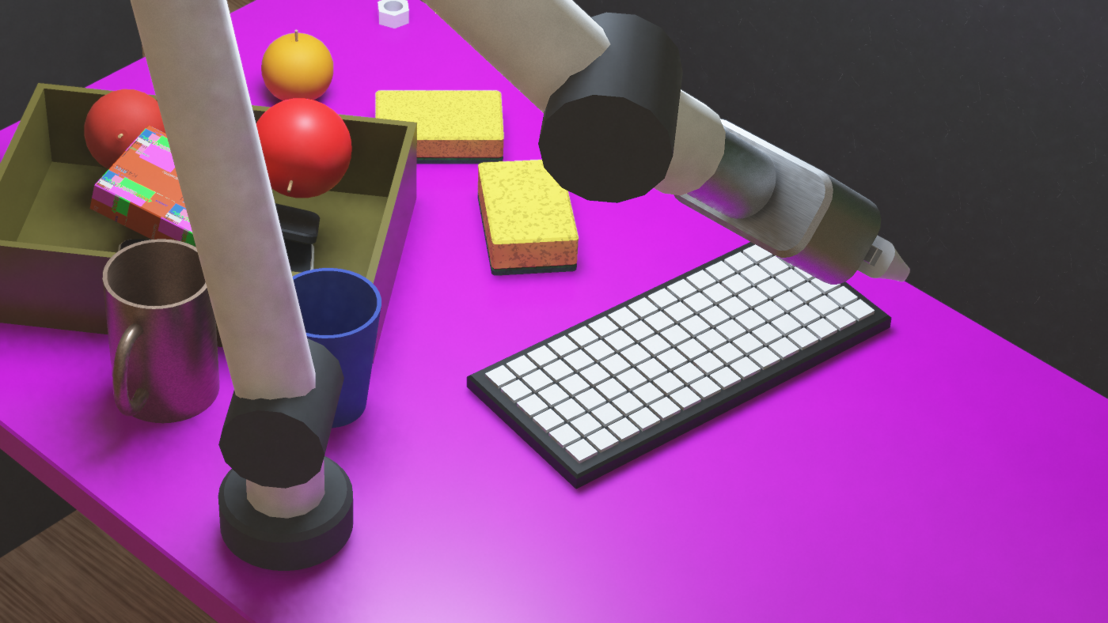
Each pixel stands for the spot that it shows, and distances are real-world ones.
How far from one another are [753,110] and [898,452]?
0.630 m

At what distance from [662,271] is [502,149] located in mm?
181

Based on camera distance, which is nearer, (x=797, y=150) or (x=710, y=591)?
(x=710, y=591)

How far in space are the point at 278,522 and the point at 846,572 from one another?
0.386m

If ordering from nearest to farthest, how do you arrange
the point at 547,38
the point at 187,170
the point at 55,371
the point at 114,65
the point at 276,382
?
1. the point at 547,38
2. the point at 187,170
3. the point at 276,382
4. the point at 55,371
5. the point at 114,65

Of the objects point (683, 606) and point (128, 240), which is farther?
point (128, 240)

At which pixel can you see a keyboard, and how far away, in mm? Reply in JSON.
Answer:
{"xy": [672, 360], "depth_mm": 1869}

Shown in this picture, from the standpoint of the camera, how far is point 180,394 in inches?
71.13

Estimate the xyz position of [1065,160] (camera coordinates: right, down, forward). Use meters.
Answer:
(0.429, -0.126, 2.142)

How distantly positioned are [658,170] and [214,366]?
1.966 ft

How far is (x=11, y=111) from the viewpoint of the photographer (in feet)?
8.319

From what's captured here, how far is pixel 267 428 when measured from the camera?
163.7 centimetres

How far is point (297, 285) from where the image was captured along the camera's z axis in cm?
180.4

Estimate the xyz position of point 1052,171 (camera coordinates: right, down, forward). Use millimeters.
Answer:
(421, -118, 2158)

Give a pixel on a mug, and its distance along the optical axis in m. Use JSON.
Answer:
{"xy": [161, 338], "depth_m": 1.769}

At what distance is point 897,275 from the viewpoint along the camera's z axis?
147.6 centimetres

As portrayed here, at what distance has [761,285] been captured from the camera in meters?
1.938

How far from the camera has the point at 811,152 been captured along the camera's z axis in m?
2.356

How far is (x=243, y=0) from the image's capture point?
12.218ft
